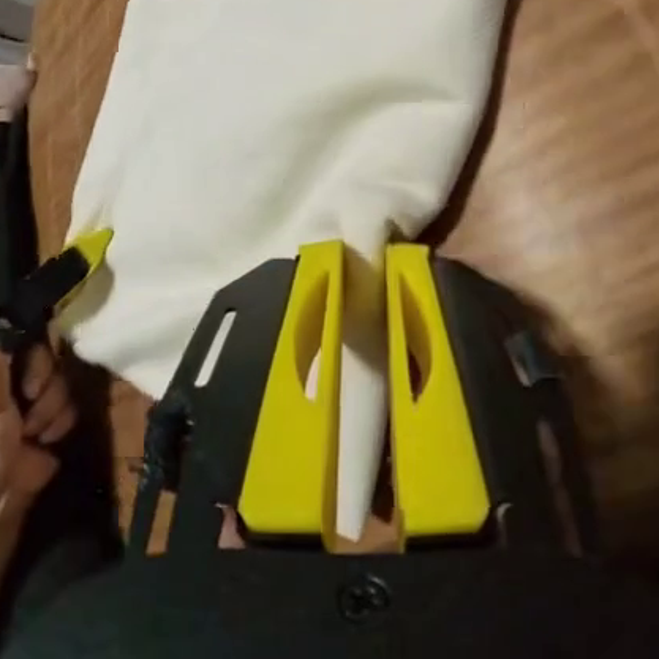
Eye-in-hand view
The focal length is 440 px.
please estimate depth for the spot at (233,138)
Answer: Roughly 27.4 cm.
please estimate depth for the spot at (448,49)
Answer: Roughly 19.4 cm.
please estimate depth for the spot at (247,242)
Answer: Roughly 28.4 cm.
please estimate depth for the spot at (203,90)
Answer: Roughly 29.4 cm.
